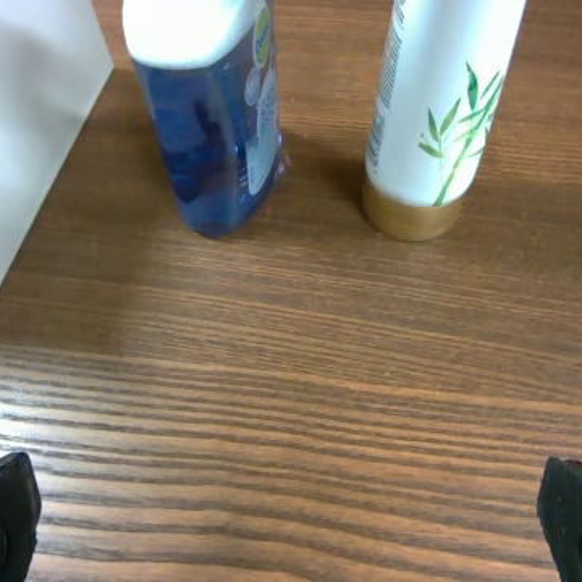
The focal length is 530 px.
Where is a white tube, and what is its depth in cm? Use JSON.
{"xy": [437, 105], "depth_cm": 18.7}
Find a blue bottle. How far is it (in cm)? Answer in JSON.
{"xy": [214, 112], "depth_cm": 19.0}
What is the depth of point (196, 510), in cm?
18.9
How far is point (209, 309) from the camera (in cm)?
23.3
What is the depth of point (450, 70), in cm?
17.6
